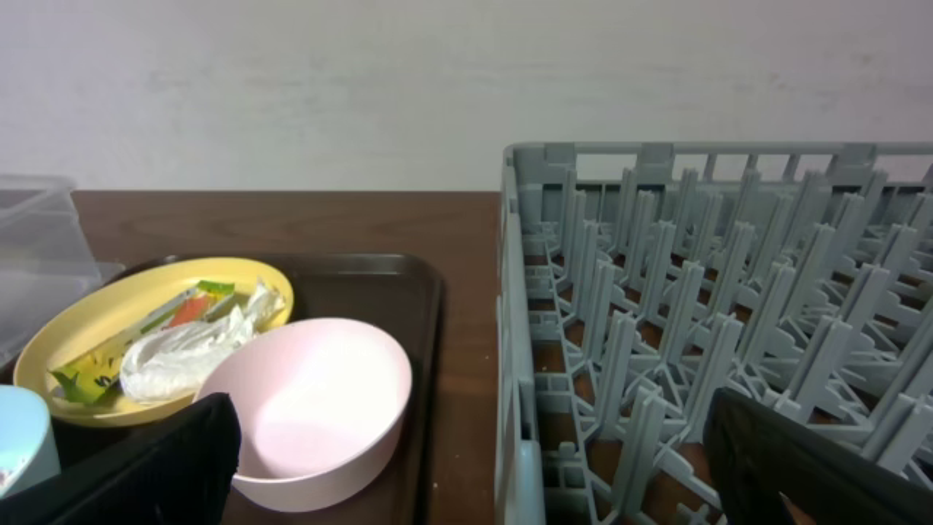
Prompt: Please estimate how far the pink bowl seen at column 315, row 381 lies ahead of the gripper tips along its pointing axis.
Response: approx. 17 centimeters

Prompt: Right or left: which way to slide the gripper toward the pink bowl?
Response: left

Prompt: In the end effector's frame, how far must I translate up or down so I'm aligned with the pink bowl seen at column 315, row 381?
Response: down by 13 centimeters

